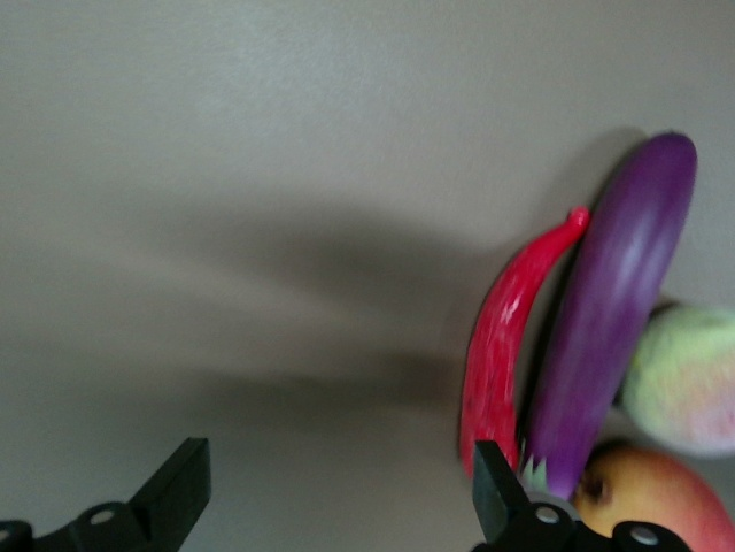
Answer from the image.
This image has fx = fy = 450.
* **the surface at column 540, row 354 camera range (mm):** 254
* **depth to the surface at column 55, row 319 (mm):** 225
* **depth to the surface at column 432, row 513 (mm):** 280
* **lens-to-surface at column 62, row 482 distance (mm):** 249
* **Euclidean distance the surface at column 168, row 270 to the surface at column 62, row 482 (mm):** 141
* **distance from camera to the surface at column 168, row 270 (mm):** 224
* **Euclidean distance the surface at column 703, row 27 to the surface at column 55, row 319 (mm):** 353
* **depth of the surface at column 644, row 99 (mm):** 223
